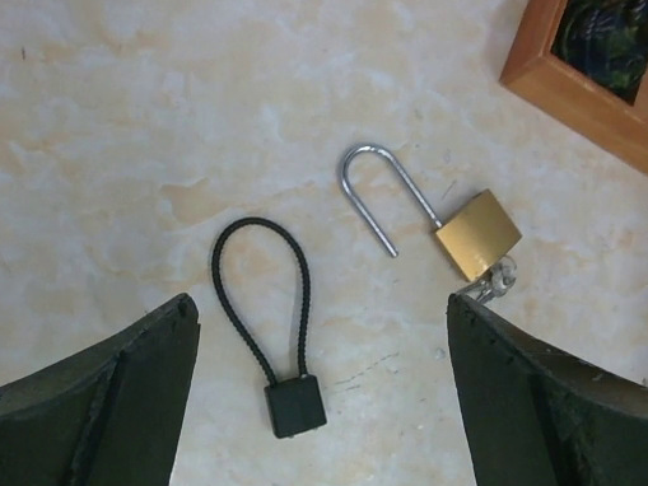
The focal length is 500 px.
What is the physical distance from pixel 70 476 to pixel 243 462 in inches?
10.16

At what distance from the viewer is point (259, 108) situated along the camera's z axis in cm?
33.7

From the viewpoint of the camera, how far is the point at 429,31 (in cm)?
38.0

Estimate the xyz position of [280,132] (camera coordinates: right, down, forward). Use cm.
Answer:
(-3.0, -7.5, 34.0)

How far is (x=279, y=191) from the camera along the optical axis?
335 millimetres

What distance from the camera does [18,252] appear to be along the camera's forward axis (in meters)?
0.288

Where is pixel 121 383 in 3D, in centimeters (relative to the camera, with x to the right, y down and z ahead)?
(-3.8, 2.6, 9.2)

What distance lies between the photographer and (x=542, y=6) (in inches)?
14.80

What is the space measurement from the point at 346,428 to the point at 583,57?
1.020 feet

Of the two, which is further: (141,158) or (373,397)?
(373,397)

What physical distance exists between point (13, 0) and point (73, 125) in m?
0.085

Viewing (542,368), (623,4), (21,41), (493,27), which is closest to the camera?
(542,368)

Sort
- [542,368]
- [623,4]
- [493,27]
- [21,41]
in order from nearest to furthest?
[542,368], [21,41], [623,4], [493,27]

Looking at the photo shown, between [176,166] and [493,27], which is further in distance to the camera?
[493,27]

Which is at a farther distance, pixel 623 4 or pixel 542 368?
pixel 623 4

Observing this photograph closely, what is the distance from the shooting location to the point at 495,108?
0.389m

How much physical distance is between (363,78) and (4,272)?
265mm

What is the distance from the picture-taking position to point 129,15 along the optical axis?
32.0cm

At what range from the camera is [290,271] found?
33.1cm

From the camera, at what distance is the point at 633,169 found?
1.382 feet

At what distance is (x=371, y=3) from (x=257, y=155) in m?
0.148

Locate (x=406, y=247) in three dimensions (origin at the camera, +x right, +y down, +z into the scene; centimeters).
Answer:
(5.9, 0.3, 35.6)

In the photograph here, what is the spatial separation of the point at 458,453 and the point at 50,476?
33.4 centimetres
